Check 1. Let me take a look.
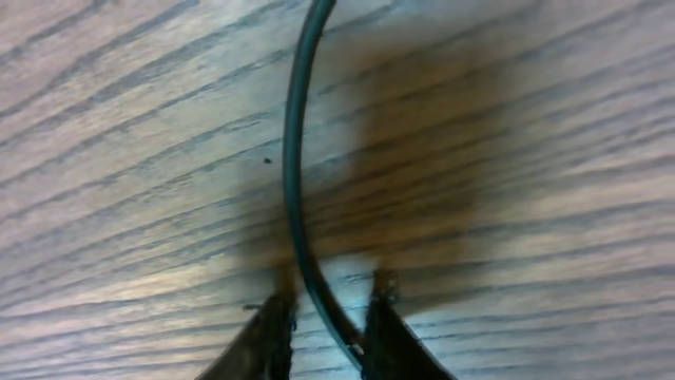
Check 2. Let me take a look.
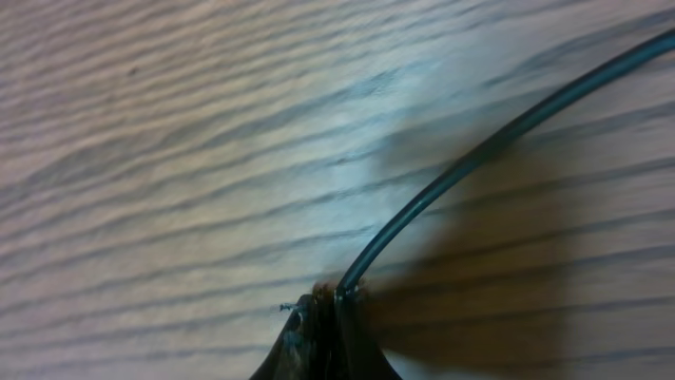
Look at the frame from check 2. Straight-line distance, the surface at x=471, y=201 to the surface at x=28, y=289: 6.5 inches.
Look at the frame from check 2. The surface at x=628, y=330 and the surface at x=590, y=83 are 2.3 inches apart.
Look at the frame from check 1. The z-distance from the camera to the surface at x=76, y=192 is 3.7 inches.
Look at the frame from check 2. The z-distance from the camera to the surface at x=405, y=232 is 3.6 inches.
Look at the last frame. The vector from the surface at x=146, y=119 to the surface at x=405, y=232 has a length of 3.6 inches.
